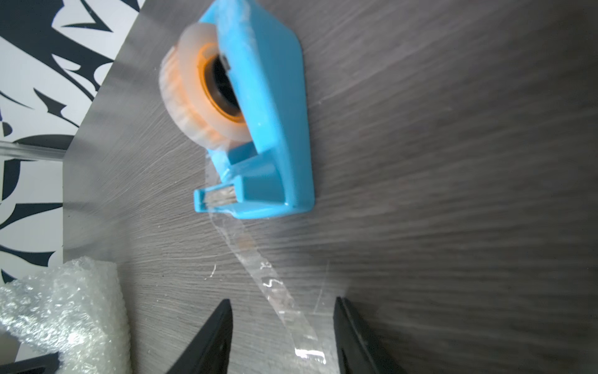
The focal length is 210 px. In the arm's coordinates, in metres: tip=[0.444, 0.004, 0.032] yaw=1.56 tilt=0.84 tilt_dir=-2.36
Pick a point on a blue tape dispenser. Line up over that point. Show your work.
Blue tape dispenser: pixel (272, 107)
Where the gripper would land: (311, 295)
Error right in the image ≈ -0.001 m
Error up in the image ≈ 0.083 m
Image right, in the arm's axes = (cos(yaw), sin(yaw)) = (cos(1.56), sin(1.56)) = (0.011, 1.000)
Image up, in the arm's axes = (-sin(yaw), cos(yaw)) = (-1.000, 0.011)
Move = error right × image right + error up × image up = -0.001 × (0.011, 1.000) + 0.083 × (-1.000, 0.011) = (-0.083, 0.000) m
New position = tip + move = (0.444, 0.004) + (-0.083, 0.000) = (0.361, 0.004) m
Distance to move = √((-0.083)² + 0.000²) = 0.083 m
Lined up already (within 0.02 m)? 0.083 ≥ 0.02, so no
